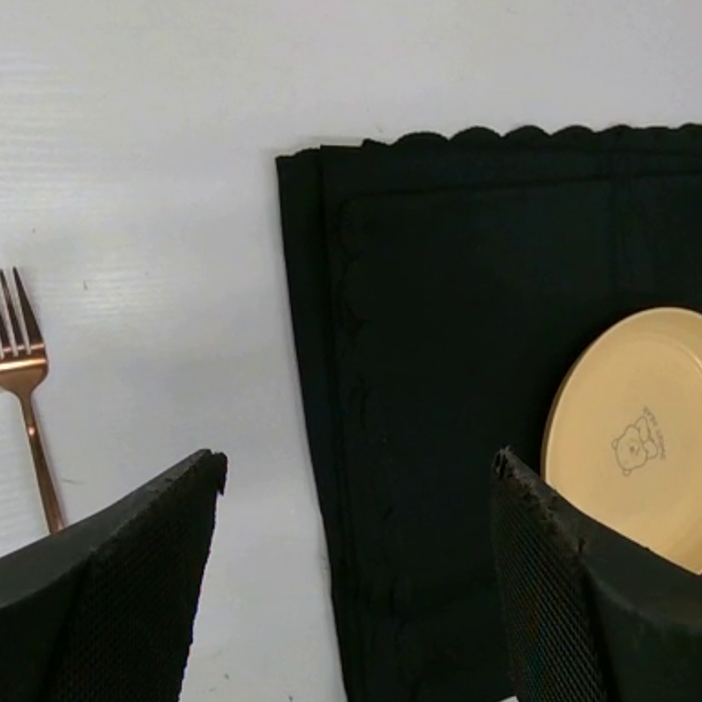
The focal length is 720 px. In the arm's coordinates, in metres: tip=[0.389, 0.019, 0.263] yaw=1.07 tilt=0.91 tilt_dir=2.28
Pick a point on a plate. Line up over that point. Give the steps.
Plate: pixel (655, 421)
Going straight down, the gripper lands at: (170, 389)
Gap right in the picture ≈ 0.336 m
Gap up in the picture ≈ -0.028 m
Picture right, in the arm's axes = (cos(yaw), sin(yaw)) = (cos(1.07), sin(1.07)) = (0.480, 0.877)
Picture up, in the arm's axes = (-sin(yaw), cos(yaw)) = (-0.877, 0.480)
Move = gap right × picture right + gap up × picture up = 0.336 × (0.480, 0.877) + (-0.028) × (-0.877, 0.480) = (0.186, 0.281) m
Goal = tip + move = (0.389, 0.019) + (0.186, 0.281) = (0.575, 0.300) m
Length of the move = √(0.186² + 0.281²) = 0.337 m
Lined up before the move (within 0.02 m)? 0.337 ≥ 0.02, so no
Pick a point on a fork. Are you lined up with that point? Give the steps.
Fork: pixel (17, 357)
Going straight down, the gripper lands at: (170, 389)
Gap right in the picture ≈ -0.073 m
Gap up in the picture ≈ 0.017 m
Picture right, in the arm's axes = (cos(yaw), sin(yaw)) = (cos(1.07), sin(1.07)) = (0.480, 0.877)
Picture up, in the arm's axes = (-sin(yaw), cos(yaw)) = (-0.877, 0.480)
Move = gap right × picture right + gap up × picture up = -0.073 × (0.480, 0.877) + 0.017 × (-0.877, 0.480) = (-0.050, -0.056) m
Goal = tip + move = (0.389, 0.019) + (-0.050, -0.056) = (0.339, -0.037) m
Length of the move = √((-0.050)² + (-0.056)²) = 0.075 m
Lined up (within 0.02 m)? 0.075 ≥ 0.02, so no
